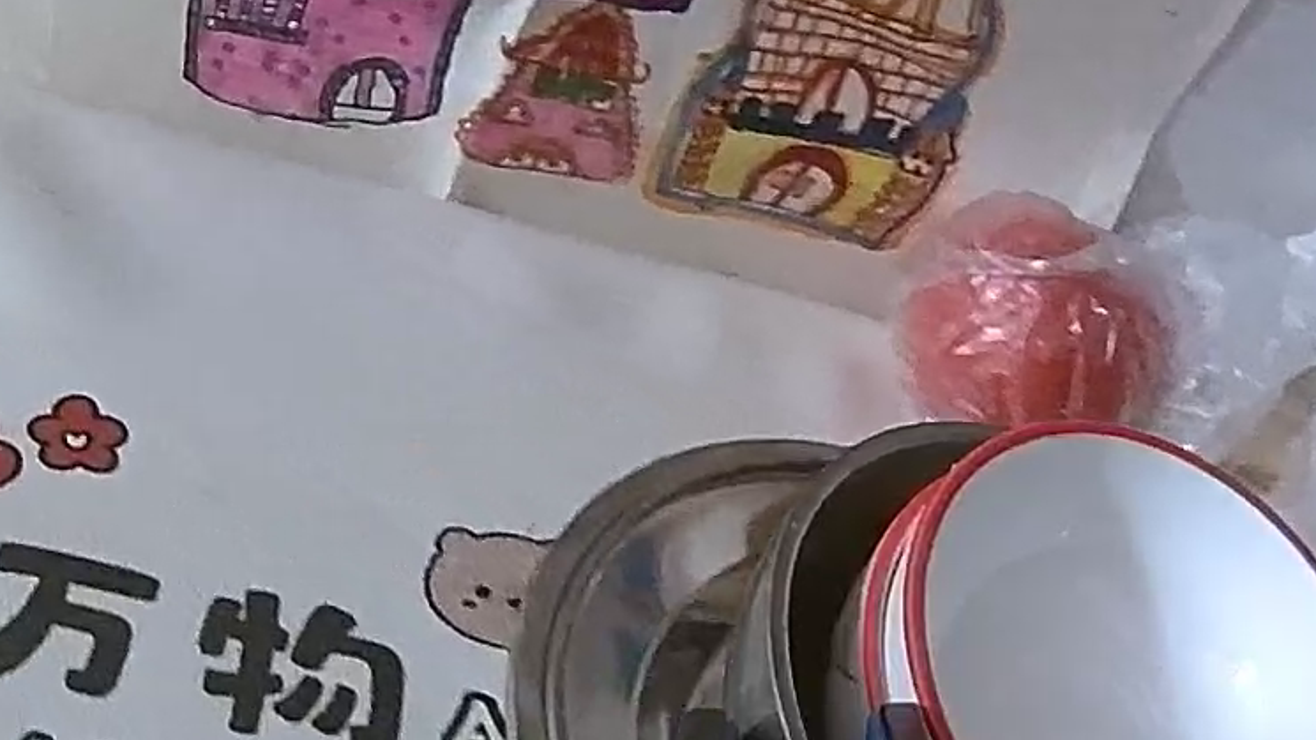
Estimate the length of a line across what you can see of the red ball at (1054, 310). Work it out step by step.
Physical span: about 7.4 cm
Edge pixels: (898, 310), (1157, 310)
Span in pixels = 1157 - 898 = 259 px
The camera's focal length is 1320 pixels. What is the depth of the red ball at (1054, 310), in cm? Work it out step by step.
Distance from the camera = focal length * physical span / span in pixels = 1320 * 7.4 / 259 = 37.7 cm
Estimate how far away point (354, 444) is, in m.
0.292
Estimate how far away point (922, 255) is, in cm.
40.6
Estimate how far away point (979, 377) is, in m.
0.357
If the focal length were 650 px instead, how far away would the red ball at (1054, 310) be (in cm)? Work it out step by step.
Distance from the camera = focal length * physical span / span in pixels = 650 * 7.4 / 259 = 18.6 cm
